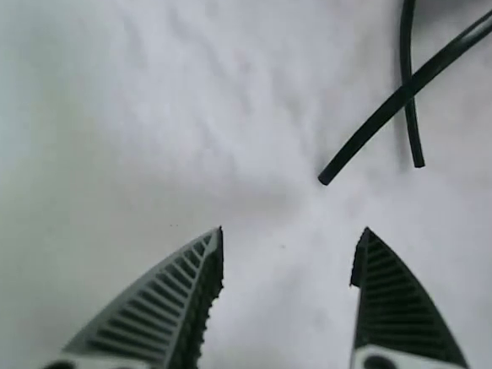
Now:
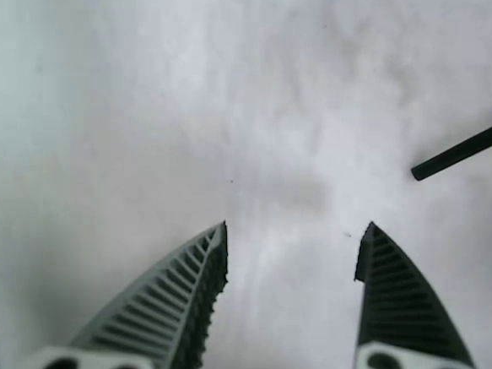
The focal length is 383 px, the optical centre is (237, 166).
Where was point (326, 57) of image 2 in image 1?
[221, 94]
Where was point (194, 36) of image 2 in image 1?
[112, 105]
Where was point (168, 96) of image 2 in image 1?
[106, 159]
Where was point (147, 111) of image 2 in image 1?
[93, 176]
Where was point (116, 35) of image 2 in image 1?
[50, 120]
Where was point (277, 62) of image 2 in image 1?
[184, 109]
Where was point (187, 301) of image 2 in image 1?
on the gripper
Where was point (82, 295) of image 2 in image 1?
hidden
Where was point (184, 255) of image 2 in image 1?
on the gripper
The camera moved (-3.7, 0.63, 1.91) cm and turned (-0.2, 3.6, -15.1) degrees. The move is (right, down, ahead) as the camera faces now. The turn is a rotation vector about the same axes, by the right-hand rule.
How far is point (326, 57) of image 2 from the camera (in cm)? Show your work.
Same point in image 1: (221, 94)
Lens distortion: small
With the camera's turn undone = (221, 94) rotated by (0.2, -3.6, 15.1) degrees = (217, 88)
Parallax in x = 217 − 326 = -109 px
Pixels from centre = 217 − 237 = -20 px
Depth = (focal length × move right − pixels from centre × move ahead) / parallax = (383 × (-3.7) − (-20) × 1.91) / (-109) = (-1417.1 − (-38.2)) / (-109) = -1378.9 / (-109) = 12.7 cm
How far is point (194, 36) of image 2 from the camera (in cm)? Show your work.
Same point in image 1: (112, 105)
Lens distortion: small
With the camera's turn undone = (112, 105) rotated by (0.2, -3.6, 15.1) degrees = (106, 68)
Parallax in x = 106 − 194 = -88 px
Pixels from centre = 106 − 237 = -131 px
Depth = (focal length × move right − pixels from centre × move ahead) / parallax = (383 × (-3.7) − (-131) × 1.91) / (-88) = (-1417.1 − (-250.21)) / (-88) = -1166.89 / (-88) = 13.3 cm
